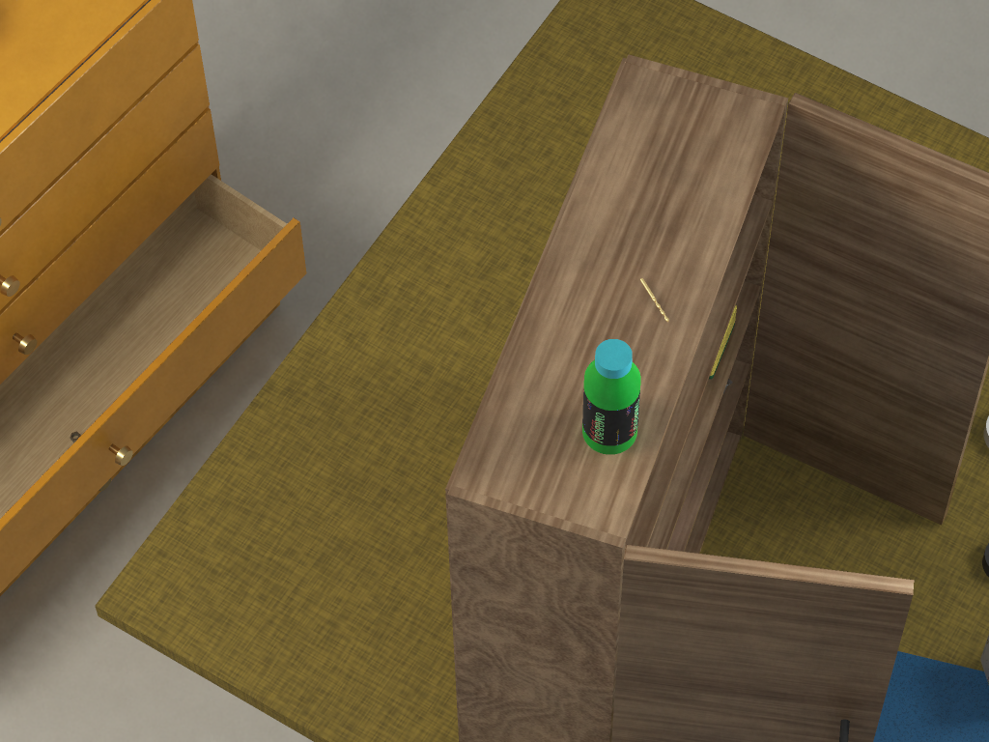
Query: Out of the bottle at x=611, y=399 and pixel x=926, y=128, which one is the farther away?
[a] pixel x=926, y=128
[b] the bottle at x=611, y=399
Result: [a] pixel x=926, y=128
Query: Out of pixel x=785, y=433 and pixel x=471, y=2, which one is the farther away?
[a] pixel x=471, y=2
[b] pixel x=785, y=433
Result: [a] pixel x=471, y=2
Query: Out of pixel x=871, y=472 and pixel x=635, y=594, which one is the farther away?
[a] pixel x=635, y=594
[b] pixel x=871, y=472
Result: [b] pixel x=871, y=472
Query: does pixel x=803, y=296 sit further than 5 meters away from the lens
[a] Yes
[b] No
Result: [b] No
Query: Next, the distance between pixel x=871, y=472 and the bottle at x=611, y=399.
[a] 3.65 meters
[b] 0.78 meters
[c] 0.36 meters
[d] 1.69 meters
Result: [b] 0.78 meters
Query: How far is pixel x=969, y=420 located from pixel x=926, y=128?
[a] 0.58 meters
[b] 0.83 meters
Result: [a] 0.58 meters
